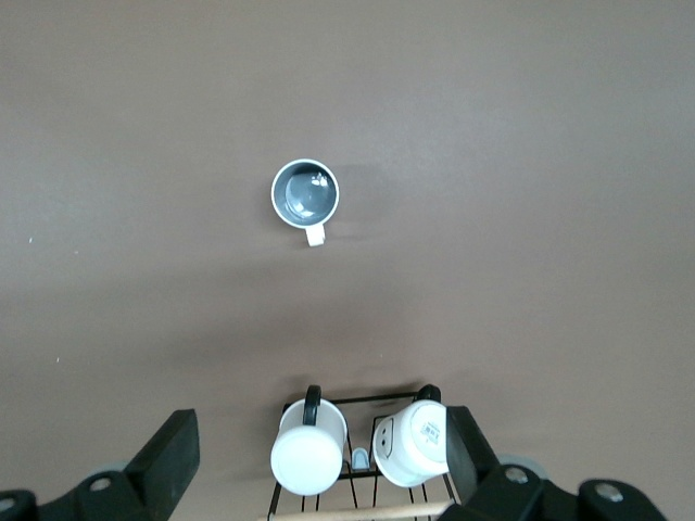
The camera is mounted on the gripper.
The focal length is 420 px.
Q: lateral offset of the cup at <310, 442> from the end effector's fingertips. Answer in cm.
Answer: left 3.4
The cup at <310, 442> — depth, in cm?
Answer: 49.6
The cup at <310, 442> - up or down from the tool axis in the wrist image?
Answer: down
